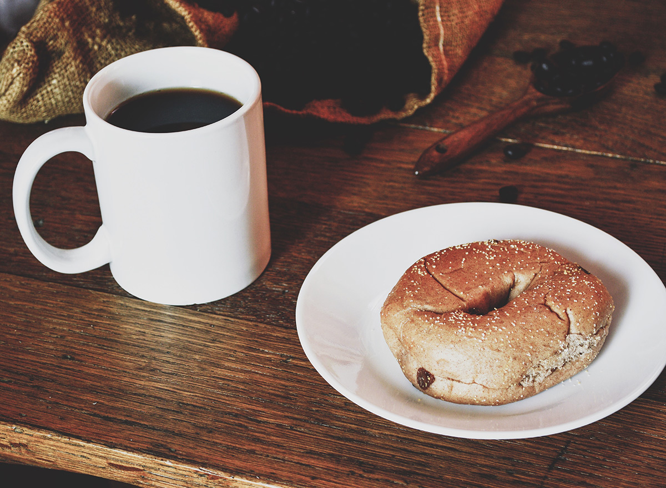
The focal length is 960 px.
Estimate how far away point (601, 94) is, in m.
0.62
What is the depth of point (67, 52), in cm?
57.4
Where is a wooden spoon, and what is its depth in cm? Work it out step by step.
Position in the image: (497, 123)
Endpoints: (414, 166), (611, 78)
Apparent span = sqrt((611 - 414)^2 + (166 - 78)^2) = 216 px
True span: about 12.9 cm
Depth = focal length * true span / apparent span = 960 * 12.9 / 216 = 57.3 cm
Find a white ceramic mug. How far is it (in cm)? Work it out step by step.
Position in the image: (165, 182)
Endpoints: (161, 302), (171, 49)
Apparent span = sqrt((171 - 161)^2 + (302 - 49)^2) = 253 px
True span: about 11.6 cm
Depth = focal length * true span / apparent span = 960 * 11.6 / 253 = 44.0 cm
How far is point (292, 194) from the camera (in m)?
0.54
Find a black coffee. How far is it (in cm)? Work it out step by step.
Position in the image: (173, 109)
Endpoints: (106, 116), (241, 104)
Apparent span = sqrt((241 - 106)^2 + (116 - 104)^2) = 136 px
True span: about 6.4 cm
Depth = focal length * true span / apparent span = 960 * 6.4 / 136 = 45.2 cm
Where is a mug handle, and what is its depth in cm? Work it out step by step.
Position in the image: (23, 204)
Endpoints: (43, 135), (69, 272)
Apparent span = sqrt((69 - 43)^2 + (272 - 135)^2) = 139 px
True span: about 6.3 cm
Depth = focal length * true span / apparent span = 960 * 6.3 / 139 = 43.5 cm
